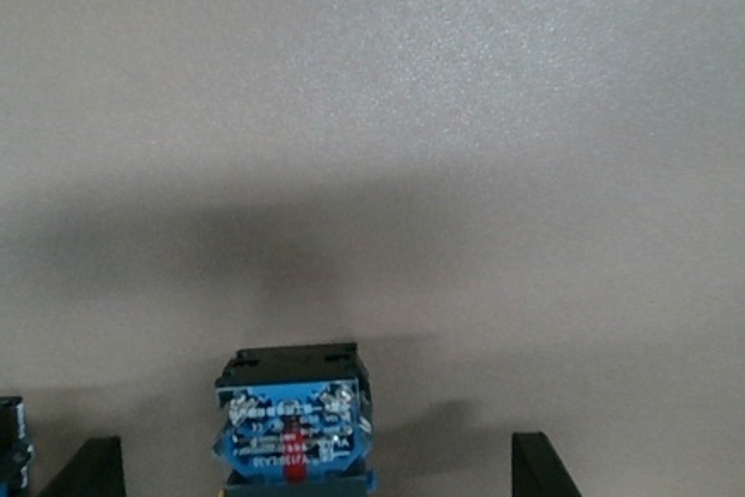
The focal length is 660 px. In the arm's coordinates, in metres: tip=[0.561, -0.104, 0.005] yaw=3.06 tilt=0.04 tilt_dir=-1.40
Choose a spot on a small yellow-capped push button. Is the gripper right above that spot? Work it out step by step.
Small yellow-capped push button: pixel (294, 451)
Spot straight below the gripper: (317, 446)
Error right in the image ≈ -0.004 m
Error up in the image ≈ 0.003 m
Image right, in the arm's axes = (cos(yaw), sin(yaw)) = (cos(3.06), sin(3.06)) = (-0.997, 0.082)
Image up, in the arm's axes = (-sin(yaw), cos(yaw)) = (-0.082, -0.997)
Move = error right * image right + error up * image up = -0.004 * (-0.997, 0.082) + 0.003 * (-0.082, -0.997) = (0.004, -0.003) m
New position = tip + move = (0.561, -0.104) + (0.004, -0.003) = (0.565, -0.107) m
Distance to move = sqrt(0.004^2 + (-0.003)^2) = 0.005 m
Lined up (within 0.02 m)? 0.005 < 0.02, so yes
